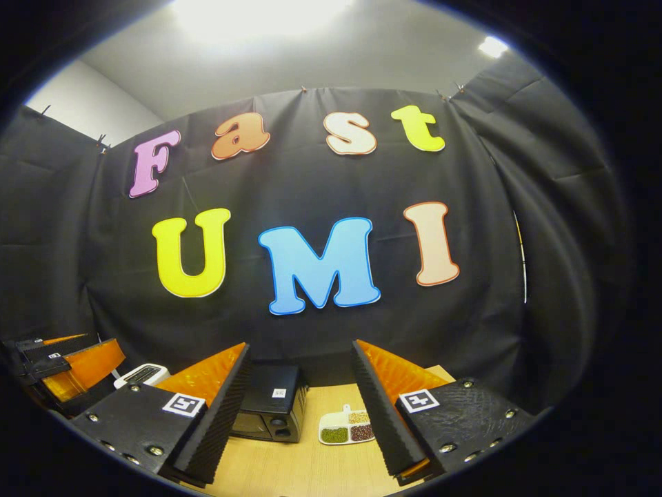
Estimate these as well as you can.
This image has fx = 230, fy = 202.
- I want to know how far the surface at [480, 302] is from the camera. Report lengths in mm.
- It's roughly 702 mm from the lens.
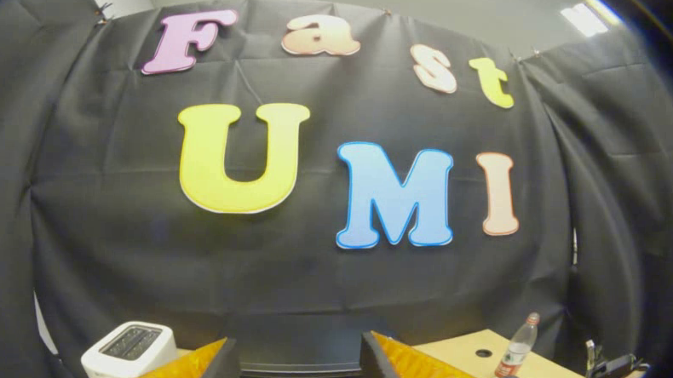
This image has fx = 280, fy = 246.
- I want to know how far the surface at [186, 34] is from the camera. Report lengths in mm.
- It's roughly 670 mm from the lens.
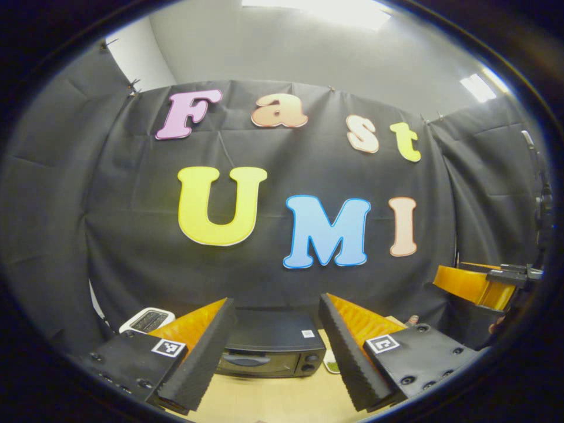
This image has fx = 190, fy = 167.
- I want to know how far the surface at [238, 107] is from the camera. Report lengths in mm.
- It's roughly 728 mm from the lens.
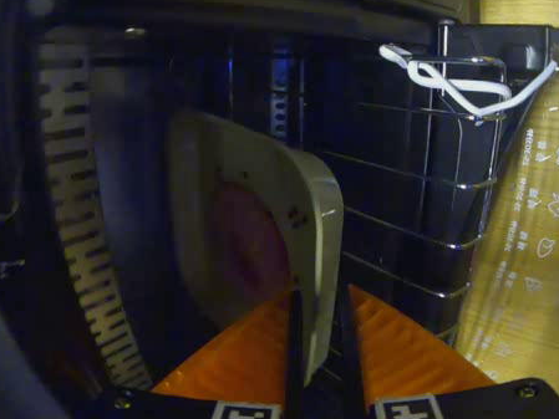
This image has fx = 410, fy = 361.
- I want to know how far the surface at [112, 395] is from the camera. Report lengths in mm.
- It's roughly 73 mm from the lens.
